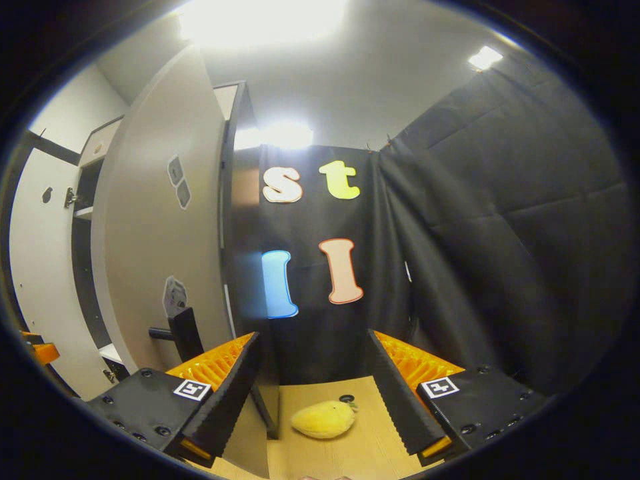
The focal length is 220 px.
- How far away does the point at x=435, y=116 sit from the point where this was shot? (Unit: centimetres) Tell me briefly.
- The camera is separated from the point at x=435, y=116 by 61.5 cm.
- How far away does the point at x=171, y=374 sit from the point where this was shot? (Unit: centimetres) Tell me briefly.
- The camera is separated from the point at x=171, y=374 by 6.4 cm.
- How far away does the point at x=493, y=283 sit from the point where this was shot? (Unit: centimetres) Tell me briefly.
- The camera is separated from the point at x=493, y=283 by 44.9 cm.
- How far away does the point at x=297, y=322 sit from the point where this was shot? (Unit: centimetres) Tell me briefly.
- The camera is separated from the point at x=297, y=322 by 78.3 cm.
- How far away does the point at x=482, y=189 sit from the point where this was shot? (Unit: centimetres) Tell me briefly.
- The camera is separated from the point at x=482, y=189 by 48.6 cm.
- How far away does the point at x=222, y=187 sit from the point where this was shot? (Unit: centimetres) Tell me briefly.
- The camera is separated from the point at x=222, y=187 by 31.5 cm.
